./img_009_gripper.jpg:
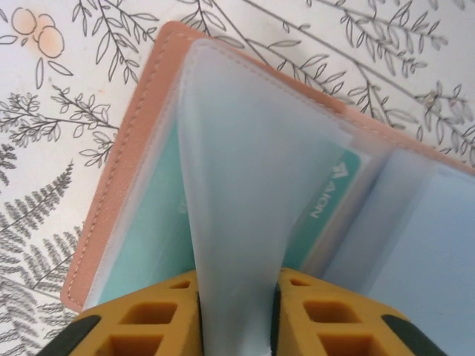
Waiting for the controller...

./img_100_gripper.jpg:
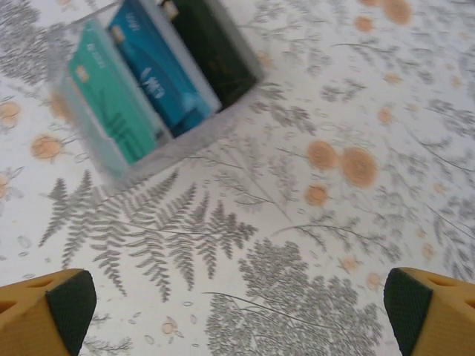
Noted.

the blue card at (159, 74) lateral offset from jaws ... 5.3 cm to the left
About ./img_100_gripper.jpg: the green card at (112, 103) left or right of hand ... left
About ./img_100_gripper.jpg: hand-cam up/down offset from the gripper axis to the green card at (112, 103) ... 2.9 cm up
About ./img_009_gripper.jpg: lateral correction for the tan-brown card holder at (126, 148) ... 3.7 cm to the left
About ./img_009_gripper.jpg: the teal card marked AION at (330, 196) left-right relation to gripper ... right
